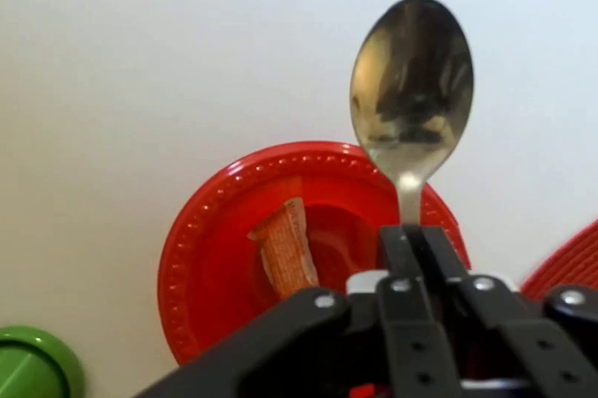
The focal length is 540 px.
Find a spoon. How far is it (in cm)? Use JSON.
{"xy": [412, 94], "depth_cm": 16.5}
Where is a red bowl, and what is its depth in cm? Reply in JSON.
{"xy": [218, 274], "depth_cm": 27.0}
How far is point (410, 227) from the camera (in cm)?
16.8
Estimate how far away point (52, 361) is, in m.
0.30
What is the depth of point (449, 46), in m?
0.16
